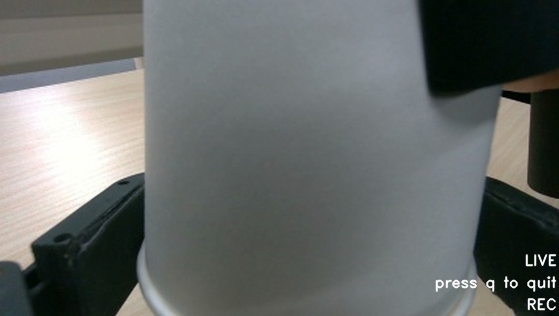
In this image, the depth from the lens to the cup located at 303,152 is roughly 0.046 m.
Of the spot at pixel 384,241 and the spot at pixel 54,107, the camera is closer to the spot at pixel 384,241.
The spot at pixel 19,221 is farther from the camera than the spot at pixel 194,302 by 0.140 m.
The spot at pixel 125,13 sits 1.460 m from the camera.
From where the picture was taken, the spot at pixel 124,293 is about 0.071 m away.
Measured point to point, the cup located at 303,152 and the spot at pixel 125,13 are 1.783 m apart.
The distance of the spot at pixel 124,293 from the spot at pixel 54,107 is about 0.377 m.
